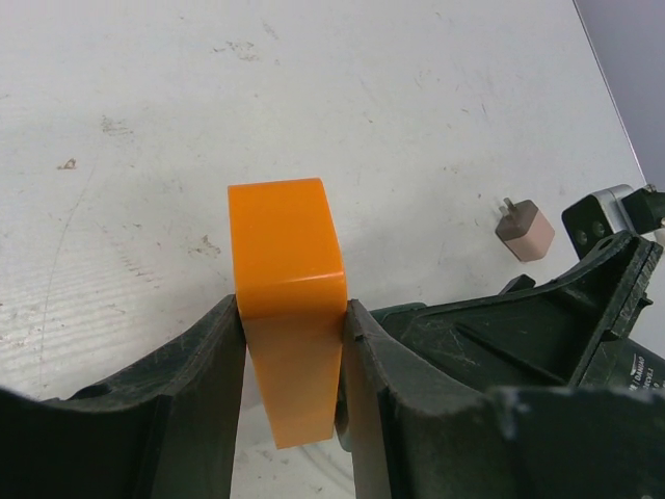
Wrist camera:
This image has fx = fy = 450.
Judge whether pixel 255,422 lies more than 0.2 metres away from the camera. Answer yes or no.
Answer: yes
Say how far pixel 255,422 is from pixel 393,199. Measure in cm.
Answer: About 20.9 centimetres, straight-line.
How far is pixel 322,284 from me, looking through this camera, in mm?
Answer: 123 millimetres.
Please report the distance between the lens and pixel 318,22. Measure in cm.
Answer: Roughly 38.9 centimetres.
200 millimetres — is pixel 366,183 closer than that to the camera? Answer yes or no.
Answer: no
